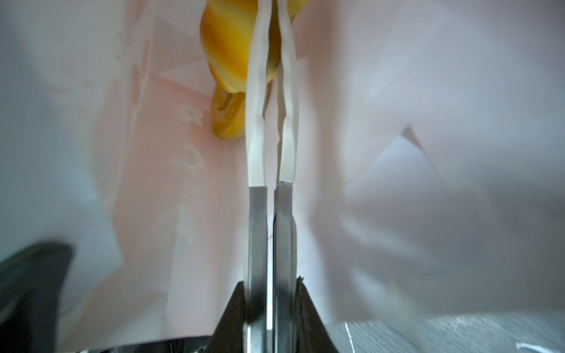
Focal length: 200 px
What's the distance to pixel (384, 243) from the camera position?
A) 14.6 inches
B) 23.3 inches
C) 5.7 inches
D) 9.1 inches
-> C) 5.7 inches
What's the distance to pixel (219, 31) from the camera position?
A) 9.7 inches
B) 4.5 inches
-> B) 4.5 inches
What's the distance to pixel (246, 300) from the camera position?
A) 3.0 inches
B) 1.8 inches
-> A) 3.0 inches
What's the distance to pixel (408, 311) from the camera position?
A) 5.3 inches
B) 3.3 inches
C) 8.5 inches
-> A) 5.3 inches
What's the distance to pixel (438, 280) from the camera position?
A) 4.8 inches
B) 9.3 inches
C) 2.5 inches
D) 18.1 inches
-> A) 4.8 inches
